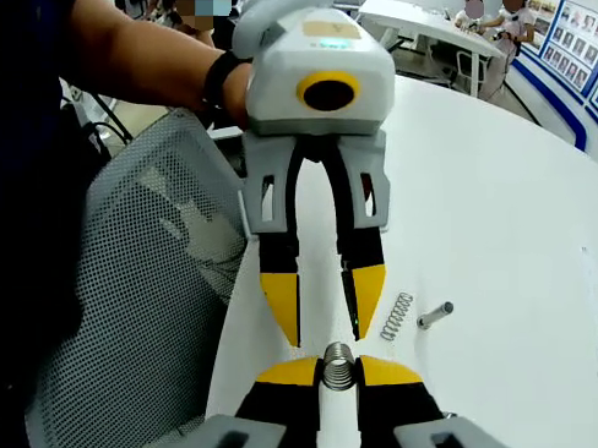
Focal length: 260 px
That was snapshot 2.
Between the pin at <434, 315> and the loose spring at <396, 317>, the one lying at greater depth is the loose spring.
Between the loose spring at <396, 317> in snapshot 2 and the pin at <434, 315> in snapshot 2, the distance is five centimetres.
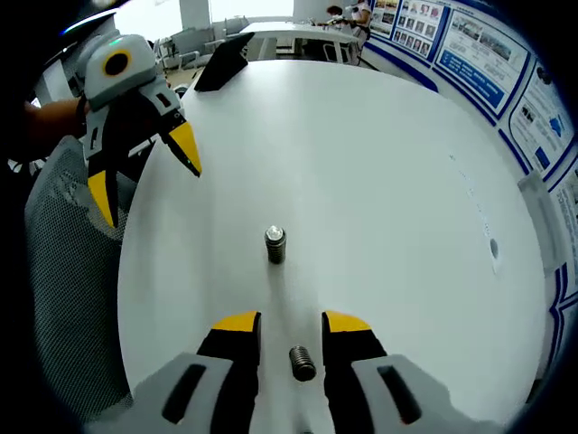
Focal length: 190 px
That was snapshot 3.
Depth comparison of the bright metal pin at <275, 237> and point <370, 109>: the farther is point <370, 109>.
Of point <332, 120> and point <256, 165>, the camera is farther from point <332, 120>.
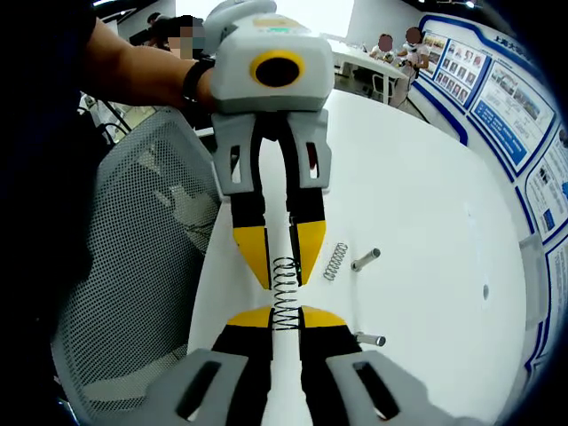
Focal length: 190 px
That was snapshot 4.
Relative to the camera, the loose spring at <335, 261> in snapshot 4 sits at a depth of twenty-four centimetres.
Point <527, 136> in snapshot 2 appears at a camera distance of forty-six centimetres.
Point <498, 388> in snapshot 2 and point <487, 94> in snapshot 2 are two hundred fifty-six centimetres apart.
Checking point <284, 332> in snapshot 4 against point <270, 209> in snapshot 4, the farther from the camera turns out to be point <270, 209> in snapshot 4.
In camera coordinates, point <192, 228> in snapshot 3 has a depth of nineteen centimetres.
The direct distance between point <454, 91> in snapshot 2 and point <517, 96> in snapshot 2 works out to three hundred fifteen centimetres.
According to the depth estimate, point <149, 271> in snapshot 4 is eighteen centimetres from the camera.
